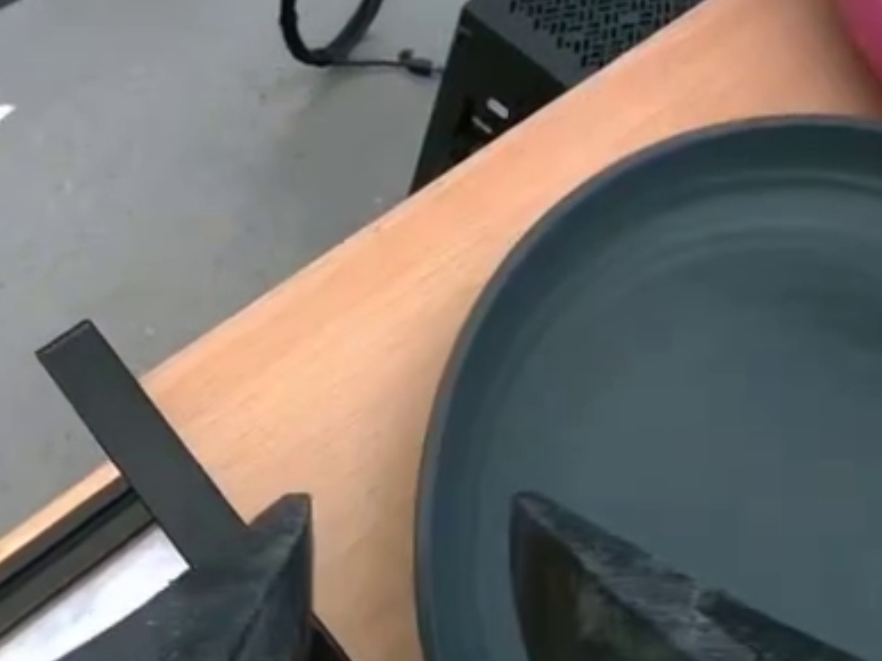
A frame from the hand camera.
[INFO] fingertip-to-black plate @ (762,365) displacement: right by 9 cm, then up by 0 cm, then forward by 7 cm
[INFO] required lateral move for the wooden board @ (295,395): left
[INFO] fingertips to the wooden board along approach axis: 6 cm
